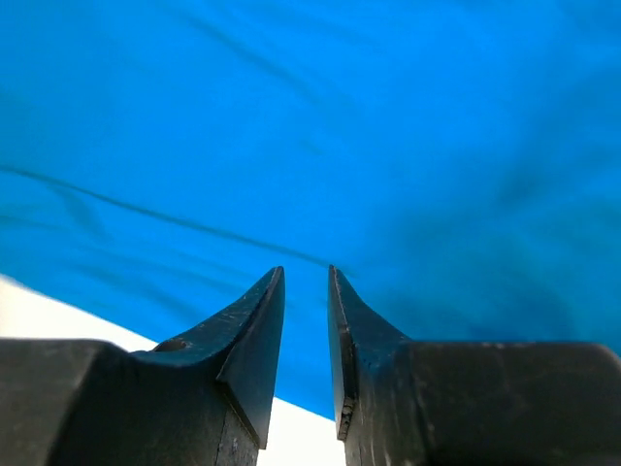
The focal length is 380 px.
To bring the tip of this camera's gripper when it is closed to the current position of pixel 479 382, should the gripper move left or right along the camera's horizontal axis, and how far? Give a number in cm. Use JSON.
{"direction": "right", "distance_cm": 1.9}

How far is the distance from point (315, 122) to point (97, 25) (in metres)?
0.196

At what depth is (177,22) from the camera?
28.2 centimetres

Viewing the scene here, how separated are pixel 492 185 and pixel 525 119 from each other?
44 millimetres

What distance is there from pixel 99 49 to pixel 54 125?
71 mm

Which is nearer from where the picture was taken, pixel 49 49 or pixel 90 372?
pixel 90 372

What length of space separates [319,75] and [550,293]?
0.202m

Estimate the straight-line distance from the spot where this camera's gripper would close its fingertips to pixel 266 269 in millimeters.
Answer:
119

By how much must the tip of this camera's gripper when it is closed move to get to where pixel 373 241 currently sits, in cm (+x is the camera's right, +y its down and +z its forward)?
(4.1, -1.2, 10.0)

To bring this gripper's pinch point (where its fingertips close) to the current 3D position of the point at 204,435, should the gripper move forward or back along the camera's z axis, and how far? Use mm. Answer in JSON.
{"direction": "back", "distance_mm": 87}

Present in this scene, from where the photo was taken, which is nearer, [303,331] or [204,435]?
[204,435]

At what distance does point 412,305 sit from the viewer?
0.794 feet

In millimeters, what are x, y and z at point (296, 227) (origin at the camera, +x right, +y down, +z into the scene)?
(-15, -2, 260)

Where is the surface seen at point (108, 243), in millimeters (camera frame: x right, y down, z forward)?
(-161, 9, 289)

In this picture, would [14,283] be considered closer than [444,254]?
No

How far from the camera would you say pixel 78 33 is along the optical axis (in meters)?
0.300

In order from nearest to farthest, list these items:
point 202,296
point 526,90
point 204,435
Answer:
1. point 204,435
2. point 526,90
3. point 202,296

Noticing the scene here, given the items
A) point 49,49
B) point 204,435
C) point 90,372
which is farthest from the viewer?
point 49,49

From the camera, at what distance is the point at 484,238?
23.4cm

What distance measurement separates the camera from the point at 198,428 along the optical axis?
0.196ft

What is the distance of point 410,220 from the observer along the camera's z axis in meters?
0.244

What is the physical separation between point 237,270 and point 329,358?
0.087m

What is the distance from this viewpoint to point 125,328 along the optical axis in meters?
0.286

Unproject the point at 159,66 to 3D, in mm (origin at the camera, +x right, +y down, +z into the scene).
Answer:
(-119, -124, 284)

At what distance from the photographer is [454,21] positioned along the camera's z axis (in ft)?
0.791

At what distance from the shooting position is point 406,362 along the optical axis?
3.7 centimetres

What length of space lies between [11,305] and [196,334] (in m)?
0.320
